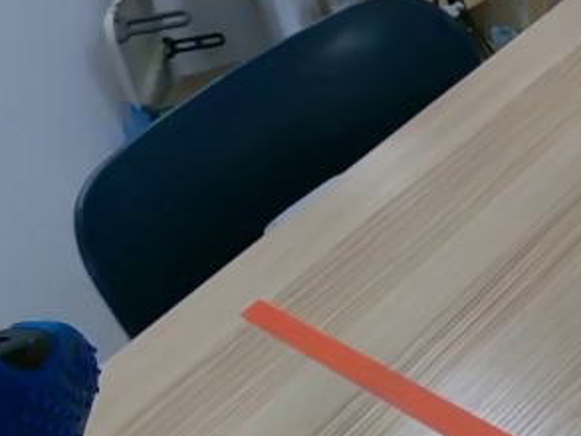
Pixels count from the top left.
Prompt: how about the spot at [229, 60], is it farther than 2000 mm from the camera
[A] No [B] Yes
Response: [B] Yes

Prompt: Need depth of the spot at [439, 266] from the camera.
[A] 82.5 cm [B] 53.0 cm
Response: [B] 53.0 cm

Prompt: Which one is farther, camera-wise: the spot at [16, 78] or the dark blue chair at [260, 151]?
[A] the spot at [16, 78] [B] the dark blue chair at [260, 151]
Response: [A] the spot at [16, 78]

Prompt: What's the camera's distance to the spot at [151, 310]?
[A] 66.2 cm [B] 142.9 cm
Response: [A] 66.2 cm

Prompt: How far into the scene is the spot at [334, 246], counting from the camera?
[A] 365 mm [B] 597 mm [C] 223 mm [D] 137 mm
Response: [B] 597 mm

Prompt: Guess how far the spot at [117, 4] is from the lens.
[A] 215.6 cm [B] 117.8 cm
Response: [A] 215.6 cm

